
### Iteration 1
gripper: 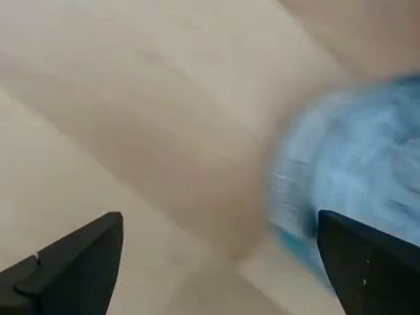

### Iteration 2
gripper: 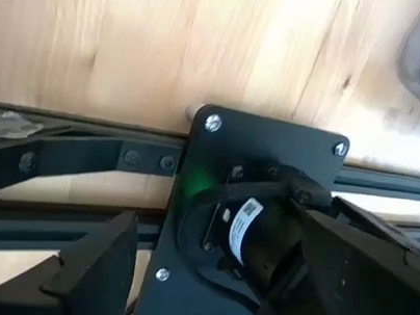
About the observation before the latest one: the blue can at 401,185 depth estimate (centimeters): 14
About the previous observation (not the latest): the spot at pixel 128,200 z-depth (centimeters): 13
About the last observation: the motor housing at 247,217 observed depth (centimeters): 19
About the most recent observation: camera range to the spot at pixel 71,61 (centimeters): 16
